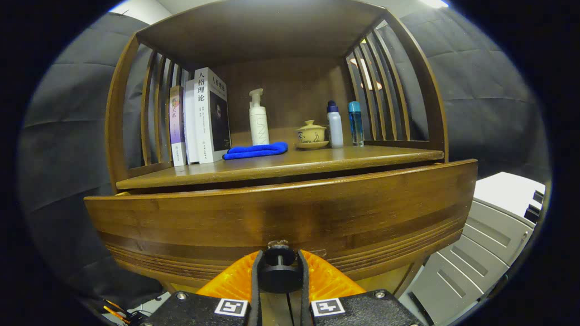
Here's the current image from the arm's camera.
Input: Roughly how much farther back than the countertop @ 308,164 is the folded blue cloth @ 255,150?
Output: 0.191 m
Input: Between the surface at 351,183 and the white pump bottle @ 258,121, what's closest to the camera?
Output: the surface at 351,183
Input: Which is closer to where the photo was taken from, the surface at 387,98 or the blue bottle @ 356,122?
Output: the surface at 387,98
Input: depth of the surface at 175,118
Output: 0.371 m
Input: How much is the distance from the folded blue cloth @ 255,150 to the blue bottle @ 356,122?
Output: 0.278 m
